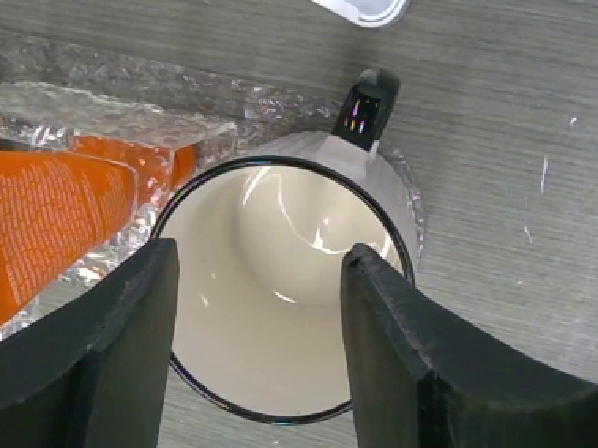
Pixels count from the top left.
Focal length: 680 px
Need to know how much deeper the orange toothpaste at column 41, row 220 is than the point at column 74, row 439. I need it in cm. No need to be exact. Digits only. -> 12
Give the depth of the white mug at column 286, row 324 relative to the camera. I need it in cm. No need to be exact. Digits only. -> 28
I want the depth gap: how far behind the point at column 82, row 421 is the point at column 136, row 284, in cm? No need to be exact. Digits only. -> 4
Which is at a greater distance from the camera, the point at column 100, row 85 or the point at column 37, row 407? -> point at column 100, row 85
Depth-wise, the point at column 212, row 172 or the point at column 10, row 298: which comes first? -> point at column 10, row 298
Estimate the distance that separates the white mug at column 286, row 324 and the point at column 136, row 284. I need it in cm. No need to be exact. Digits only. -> 18
